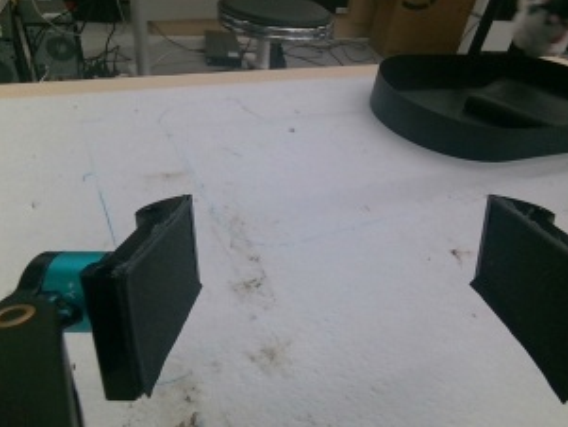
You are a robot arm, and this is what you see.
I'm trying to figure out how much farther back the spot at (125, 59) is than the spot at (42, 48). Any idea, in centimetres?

The spot at (125, 59) is 46cm farther back.

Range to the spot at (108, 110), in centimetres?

The depth is 31cm.

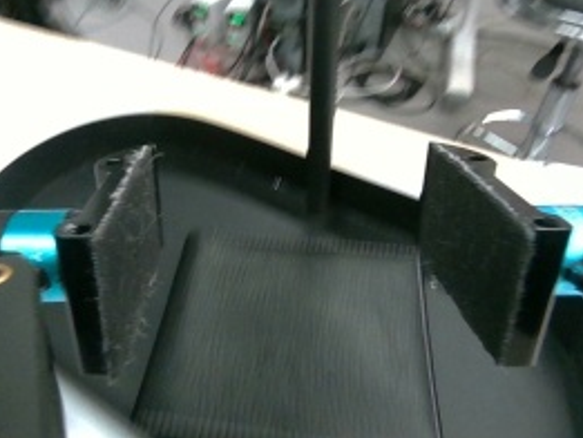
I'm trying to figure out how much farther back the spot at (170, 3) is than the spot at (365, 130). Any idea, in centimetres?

The spot at (170, 3) is 168cm farther back.

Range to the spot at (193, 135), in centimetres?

The depth is 28cm.

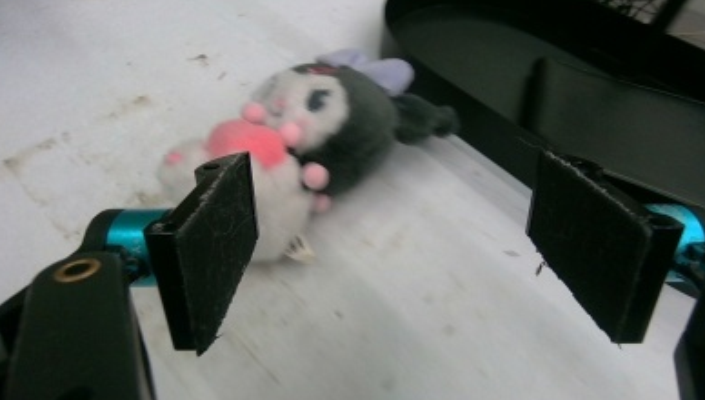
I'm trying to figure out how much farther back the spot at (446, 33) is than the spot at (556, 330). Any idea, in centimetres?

The spot at (446, 33) is 13cm farther back.

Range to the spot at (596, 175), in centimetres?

The depth is 9cm.

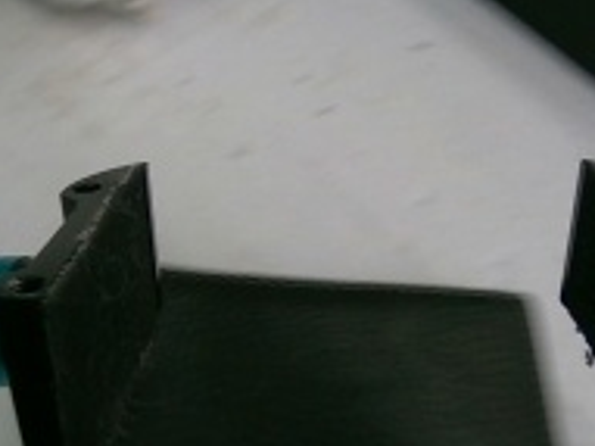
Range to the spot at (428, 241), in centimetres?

The depth is 19cm.

